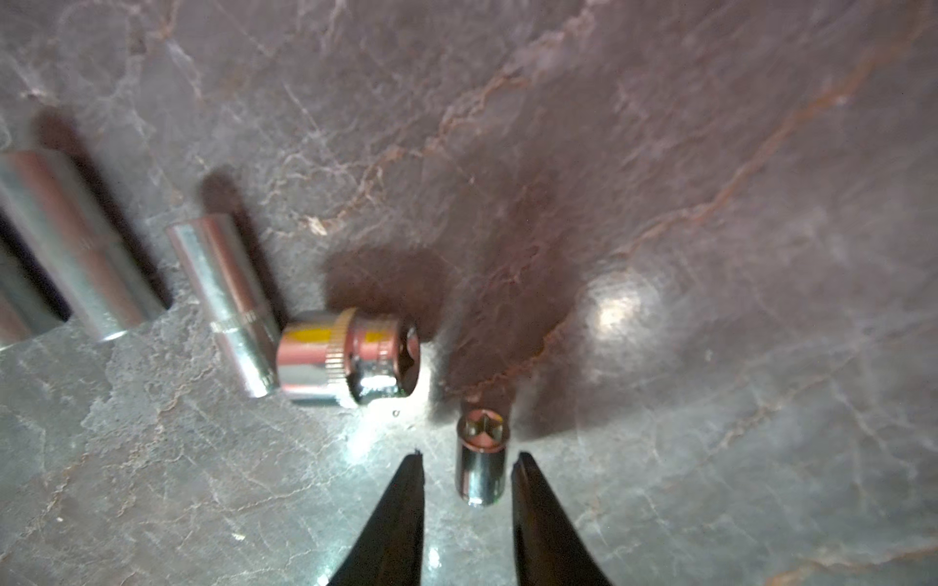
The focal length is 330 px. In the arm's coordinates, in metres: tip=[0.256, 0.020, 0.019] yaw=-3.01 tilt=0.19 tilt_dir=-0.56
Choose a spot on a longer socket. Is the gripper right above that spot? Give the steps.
Longer socket: pixel (223, 299)
Where the gripper would land: (465, 476)
Gap right in the image: about -0.064 m
Gap up in the image: about 0.048 m
Image right, in the arm's axes = (cos(yaw), sin(yaw)) = (cos(-3.01), sin(-3.01)) = (-0.991, -0.131)
Image up, in the arm's axes = (-sin(yaw), cos(yaw)) = (0.131, -0.991)
Move = gap right * image right + gap up * image up = -0.064 * (-0.991, -0.131) + 0.048 * (0.131, -0.991) = (0.070, -0.039) m
New position = tip + move = (0.256, 0.020) + (0.070, -0.039) = (0.326, -0.019) m
Distance to move = sqrt(0.070^2 + (-0.039)^2) = 0.080 m
Lined up (within 0.02 m)? 0.080 >= 0.02, so no
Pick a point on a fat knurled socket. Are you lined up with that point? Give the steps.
Fat knurled socket: pixel (350, 357)
Where the gripper would land: (465, 476)
Gap right in the image: about -0.026 m
Gap up in the image: about 0.040 m
Image right, in the arm's axes = (cos(yaw), sin(yaw)) = (cos(-3.01), sin(-3.01)) = (-0.991, -0.131)
Image up, in the arm's axes = (-sin(yaw), cos(yaw)) = (0.131, -0.991)
Move = gap right * image right + gap up * image up = -0.026 * (-0.991, -0.131) + 0.040 * (0.131, -0.991) = (0.031, -0.036) m
New position = tip + move = (0.256, 0.020) + (0.031, -0.036) = (0.287, -0.016) m
Distance to move = sqrt(0.031^2 + (-0.036)^2) = 0.048 m
Lined up (within 0.02 m)? 0.048 >= 0.02, so no
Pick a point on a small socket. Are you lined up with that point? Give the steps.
Small socket: pixel (481, 463)
Where the gripper would land: (465, 476)
Gap right in the image: about 0.005 m
Gap up in the image: about 0.006 m
Image right, in the arm's axes = (cos(yaw), sin(yaw)) = (cos(-3.01), sin(-3.01)) = (-0.991, -0.131)
Image up, in the arm's axes = (-sin(yaw), cos(yaw)) = (0.131, -0.991)
Move = gap right * image right + gap up * image up = 0.005 * (-0.991, -0.131) + 0.006 * (0.131, -0.991) = (-0.004, -0.007) m
New position = tip + move = (0.256, 0.020) + (-0.004, -0.007) = (0.252, 0.013) m
Distance to move = sqrt((-0.004)^2 + (-0.007)^2) = 0.008 m
Lined up (within 0.02 m)? 0.008 < 0.02, so yes
